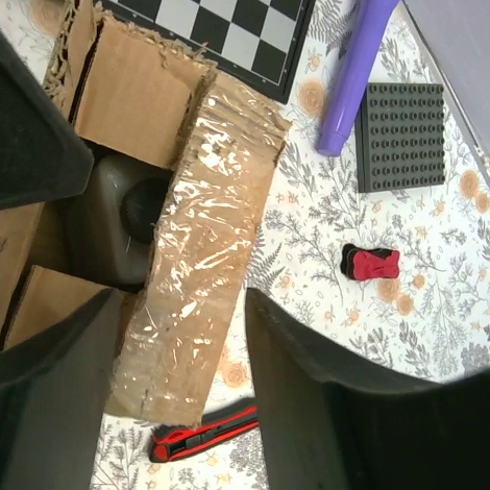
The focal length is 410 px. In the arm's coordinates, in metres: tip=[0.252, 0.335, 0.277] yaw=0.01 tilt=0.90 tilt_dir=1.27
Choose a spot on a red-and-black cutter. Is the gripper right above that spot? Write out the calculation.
Red-and-black cutter: pixel (174, 442)
Where the gripper would land: (153, 285)
Offset right in the image ≈ 0.085 m
Offset up in the image ≈ -0.194 m
Image right, in the arm's axes = (cos(yaw), sin(yaw)) = (cos(0.01), sin(0.01)) = (1.000, 0.010)
Image up, in the arm's axes = (-sin(yaw), cos(yaw)) = (-0.010, 1.000)
Move = offset right × image right + offset up × image up = 0.085 × (1.000, 0.010) + (-0.194) × (-0.010, 1.000) = (0.087, -0.193) m
Goal = tip + move = (0.252, 0.335) + (0.087, -0.193) = (0.339, 0.142) m
Distance to move = √(0.087² + (-0.193)²) = 0.212 m
Lined up (within 0.02 m)? 0.212 ≥ 0.02, so no
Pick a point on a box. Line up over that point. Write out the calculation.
Box: pixel (135, 93)
Where the gripper would land: (153, 285)
Offset right in the image ≈ -0.007 m
Offset up in the image ≈ 0.085 m
Image right, in the arm's axes = (cos(yaw), sin(yaw)) = (cos(0.01), sin(0.01)) = (1.000, 0.010)
Image up, in the arm's axes = (-sin(yaw), cos(yaw)) = (-0.010, 1.000)
Move = offset right × image right + offset up × image up = -0.007 × (1.000, 0.010) + 0.085 × (-0.010, 1.000) = (-0.008, 0.085) m
Goal = tip + move = (0.252, 0.335) + (-0.008, 0.085) = (0.244, 0.420) m
Distance to move = √((-0.008)² + 0.085²) = 0.085 m
Lined up already (within 0.02 m)? 0.085 ≥ 0.02, so no
